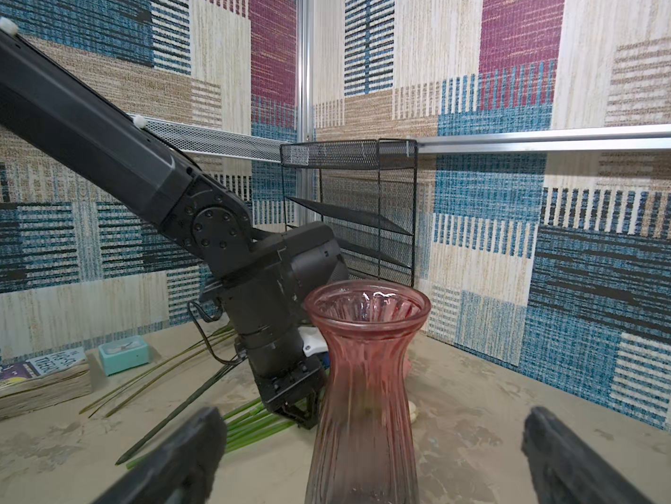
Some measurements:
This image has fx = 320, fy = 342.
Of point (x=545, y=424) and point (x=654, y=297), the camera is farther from point (x=654, y=297).
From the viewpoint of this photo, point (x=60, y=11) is 60.2 cm away.
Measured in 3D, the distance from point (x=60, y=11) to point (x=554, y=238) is 92.5 cm.
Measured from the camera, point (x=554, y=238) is 51.2 cm away.
